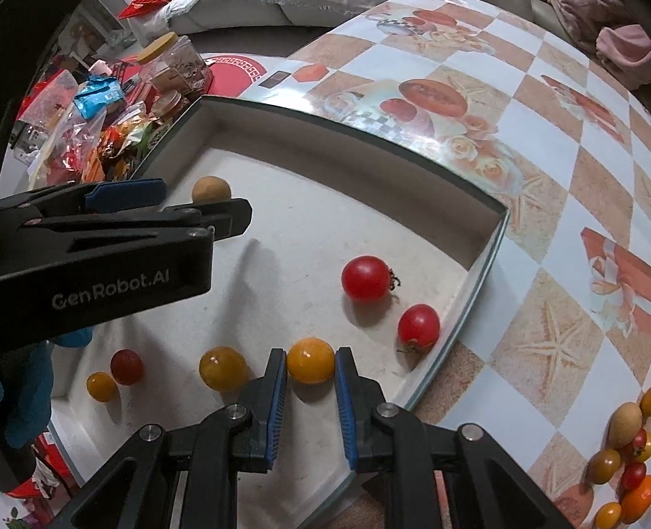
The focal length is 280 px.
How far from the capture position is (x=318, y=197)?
158mm

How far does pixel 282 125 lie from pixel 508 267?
0.496ft

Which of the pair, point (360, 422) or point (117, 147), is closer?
point (360, 422)

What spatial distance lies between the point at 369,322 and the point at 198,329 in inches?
3.69

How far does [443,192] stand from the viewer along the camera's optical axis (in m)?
0.12

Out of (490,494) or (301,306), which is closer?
(490,494)

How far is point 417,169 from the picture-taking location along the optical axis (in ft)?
0.41

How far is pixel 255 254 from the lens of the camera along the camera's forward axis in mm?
154

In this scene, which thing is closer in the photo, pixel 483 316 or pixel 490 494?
pixel 490 494

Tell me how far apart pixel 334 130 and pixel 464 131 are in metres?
0.09

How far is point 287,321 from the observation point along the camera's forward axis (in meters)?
0.14

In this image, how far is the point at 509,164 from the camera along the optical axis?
0.14 m

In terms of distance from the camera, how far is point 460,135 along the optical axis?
15.7cm

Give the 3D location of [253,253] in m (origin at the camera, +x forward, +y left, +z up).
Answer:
(0.154, 0.040, 0.006)

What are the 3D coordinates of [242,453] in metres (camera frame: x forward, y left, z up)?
(0.060, 0.021, -0.050)

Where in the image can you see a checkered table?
(568, 194)

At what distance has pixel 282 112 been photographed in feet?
0.48

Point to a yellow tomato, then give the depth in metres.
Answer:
(310, 359), 0.112 metres

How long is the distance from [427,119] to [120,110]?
73.2cm
